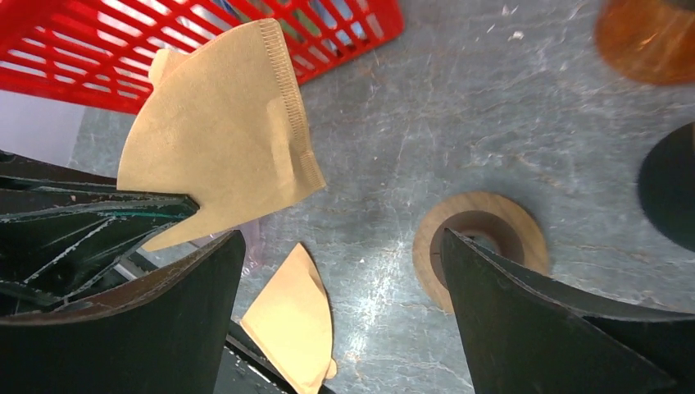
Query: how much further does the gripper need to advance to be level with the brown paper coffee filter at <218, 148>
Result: 43mm.
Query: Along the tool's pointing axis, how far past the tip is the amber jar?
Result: 166mm.
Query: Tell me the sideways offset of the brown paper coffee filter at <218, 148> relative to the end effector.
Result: Left 58mm.
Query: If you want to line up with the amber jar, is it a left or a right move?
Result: Right.
